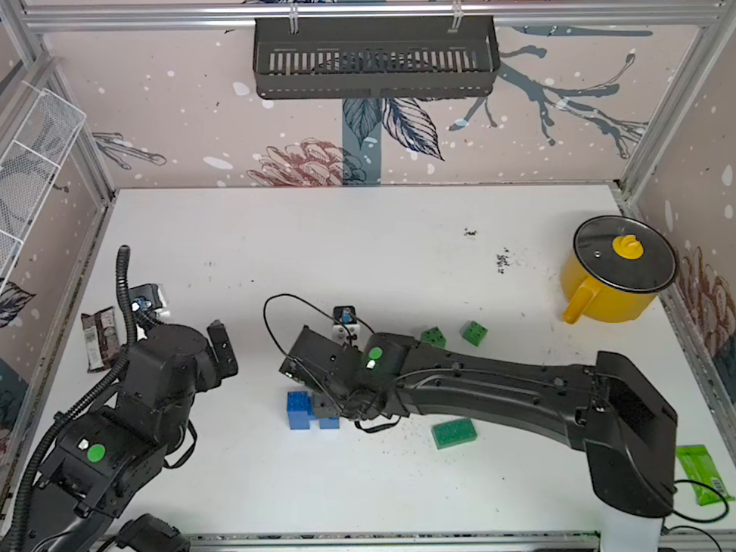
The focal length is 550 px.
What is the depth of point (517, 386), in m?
0.507
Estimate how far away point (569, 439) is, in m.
0.473
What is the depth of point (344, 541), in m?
0.805
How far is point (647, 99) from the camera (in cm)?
109.6
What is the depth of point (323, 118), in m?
1.147
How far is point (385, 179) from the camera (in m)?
1.258
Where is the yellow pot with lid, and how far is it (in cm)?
(616, 268), 94.8 cm
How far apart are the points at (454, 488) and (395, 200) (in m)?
0.636
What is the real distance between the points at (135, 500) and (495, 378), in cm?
35.5
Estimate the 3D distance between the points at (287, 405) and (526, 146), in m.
0.755
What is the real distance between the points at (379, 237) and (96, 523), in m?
0.774
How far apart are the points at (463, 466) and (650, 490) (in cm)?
43.9
